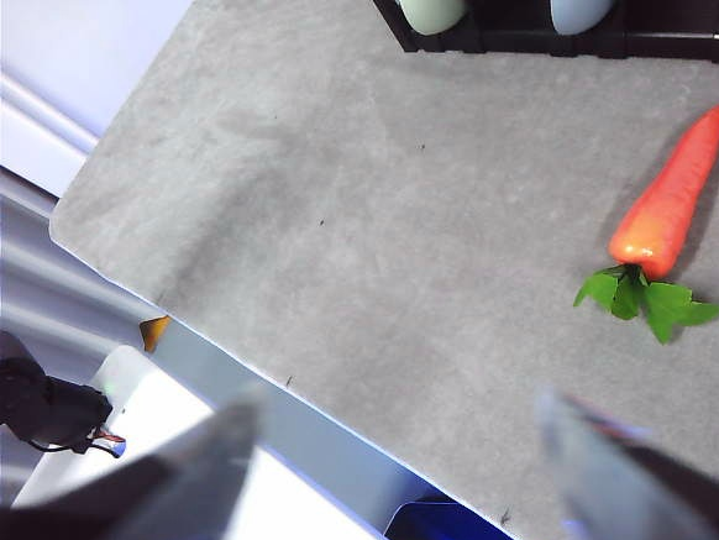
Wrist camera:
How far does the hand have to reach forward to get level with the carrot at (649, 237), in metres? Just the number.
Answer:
0.228
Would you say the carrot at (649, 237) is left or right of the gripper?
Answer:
right
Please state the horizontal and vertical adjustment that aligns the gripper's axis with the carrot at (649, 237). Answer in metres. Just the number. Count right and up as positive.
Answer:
0.155, -0.022
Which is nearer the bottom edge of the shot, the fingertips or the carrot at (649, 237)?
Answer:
the fingertips
